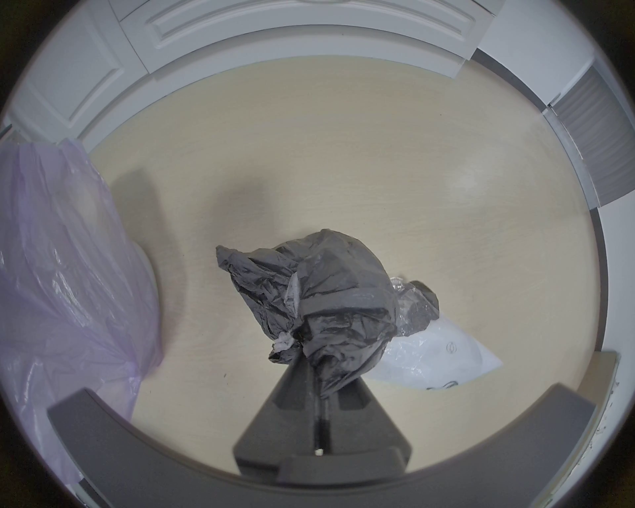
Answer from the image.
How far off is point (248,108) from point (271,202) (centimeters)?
approx. 18 centimeters
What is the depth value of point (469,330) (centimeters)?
approx. 16 centimeters
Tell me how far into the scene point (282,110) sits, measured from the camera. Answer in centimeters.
approx. 21 centimeters
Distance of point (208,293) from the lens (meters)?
approx. 0.16 meters
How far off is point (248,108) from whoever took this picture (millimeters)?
approx. 208 millimeters
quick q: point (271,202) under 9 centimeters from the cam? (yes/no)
no
